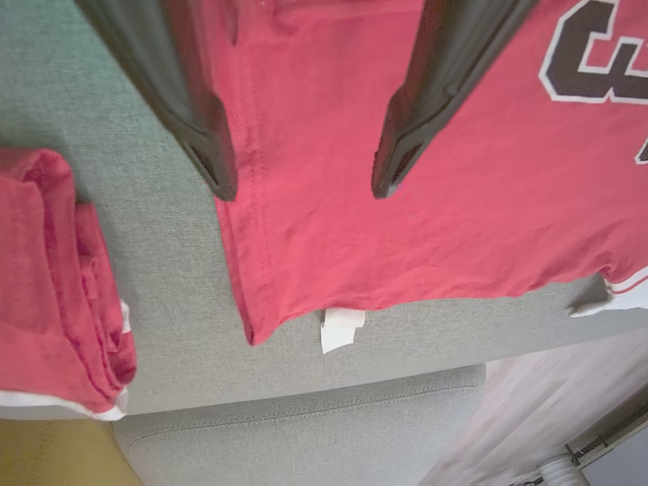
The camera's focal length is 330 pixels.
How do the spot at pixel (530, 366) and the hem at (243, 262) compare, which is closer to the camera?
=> The hem at (243, 262)
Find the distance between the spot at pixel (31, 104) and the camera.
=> ~0.115 m
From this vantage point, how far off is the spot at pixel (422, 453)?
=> ~0.572 m
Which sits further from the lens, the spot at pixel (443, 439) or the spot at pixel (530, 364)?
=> The spot at pixel (530, 364)
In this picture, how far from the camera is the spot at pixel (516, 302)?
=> ~0.262 m
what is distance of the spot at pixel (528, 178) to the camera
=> ~0.179 m
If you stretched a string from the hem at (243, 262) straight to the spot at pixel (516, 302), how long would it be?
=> ~0.210 m
